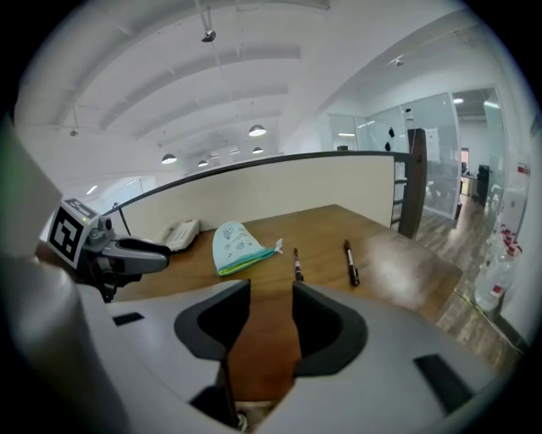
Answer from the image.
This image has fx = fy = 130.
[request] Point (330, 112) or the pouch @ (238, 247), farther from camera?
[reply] Point (330, 112)
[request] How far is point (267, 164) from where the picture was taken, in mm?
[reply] 552 mm
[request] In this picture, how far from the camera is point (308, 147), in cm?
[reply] 333.3 cm
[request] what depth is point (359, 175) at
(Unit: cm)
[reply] 62.3 cm
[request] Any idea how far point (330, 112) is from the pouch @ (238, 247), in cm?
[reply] 401.2 cm
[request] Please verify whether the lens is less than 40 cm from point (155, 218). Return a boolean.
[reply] False
